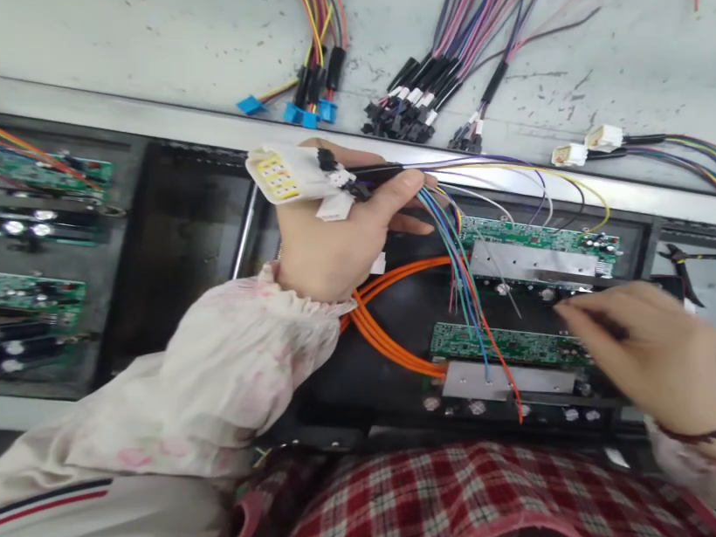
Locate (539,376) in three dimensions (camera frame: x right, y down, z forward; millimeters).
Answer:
(147, 122, 192)

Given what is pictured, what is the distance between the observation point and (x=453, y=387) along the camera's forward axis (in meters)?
0.211

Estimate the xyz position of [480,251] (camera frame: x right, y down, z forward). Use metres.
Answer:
(0.098, -0.019, 0.209)

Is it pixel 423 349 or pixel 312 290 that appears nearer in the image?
pixel 312 290

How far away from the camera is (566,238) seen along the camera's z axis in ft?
0.703

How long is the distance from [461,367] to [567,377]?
9.3 cm

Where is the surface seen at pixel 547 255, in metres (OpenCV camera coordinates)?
(0.153, -0.015, 0.192)

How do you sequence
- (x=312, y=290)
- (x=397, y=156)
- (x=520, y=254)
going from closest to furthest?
(x=312, y=290) → (x=520, y=254) → (x=397, y=156)

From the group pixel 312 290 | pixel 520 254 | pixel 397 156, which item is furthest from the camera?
pixel 397 156

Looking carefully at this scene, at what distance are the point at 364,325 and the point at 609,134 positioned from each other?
329 millimetres

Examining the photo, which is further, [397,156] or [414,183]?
[397,156]

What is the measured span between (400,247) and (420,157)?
103mm

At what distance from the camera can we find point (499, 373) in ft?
0.658

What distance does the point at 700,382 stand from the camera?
0.307ft

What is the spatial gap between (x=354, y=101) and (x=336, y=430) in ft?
1.273

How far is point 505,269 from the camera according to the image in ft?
0.663

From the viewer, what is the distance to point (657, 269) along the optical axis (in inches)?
10.79

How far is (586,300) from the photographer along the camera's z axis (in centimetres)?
14.8

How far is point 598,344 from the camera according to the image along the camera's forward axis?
0.137 meters

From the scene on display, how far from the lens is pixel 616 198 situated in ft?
0.678

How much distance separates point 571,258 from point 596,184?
0.131 m

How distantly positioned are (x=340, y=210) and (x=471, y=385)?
7.97 inches
